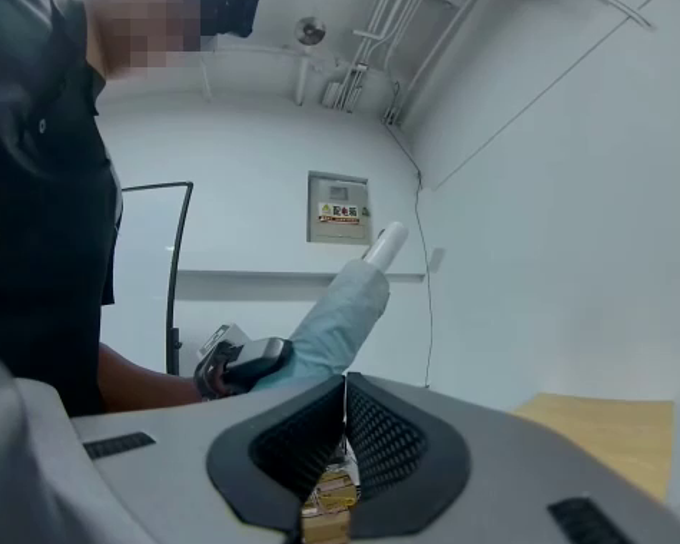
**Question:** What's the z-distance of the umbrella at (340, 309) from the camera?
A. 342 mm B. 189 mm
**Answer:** B.

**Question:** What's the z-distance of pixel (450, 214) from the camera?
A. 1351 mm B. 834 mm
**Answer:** A.

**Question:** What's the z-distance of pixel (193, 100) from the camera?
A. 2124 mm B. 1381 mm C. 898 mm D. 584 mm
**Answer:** B.

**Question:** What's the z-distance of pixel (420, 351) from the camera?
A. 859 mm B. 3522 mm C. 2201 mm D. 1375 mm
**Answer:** D.

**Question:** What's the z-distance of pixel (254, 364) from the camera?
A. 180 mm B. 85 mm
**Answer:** A.

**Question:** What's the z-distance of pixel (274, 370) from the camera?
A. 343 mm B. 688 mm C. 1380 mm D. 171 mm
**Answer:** D.

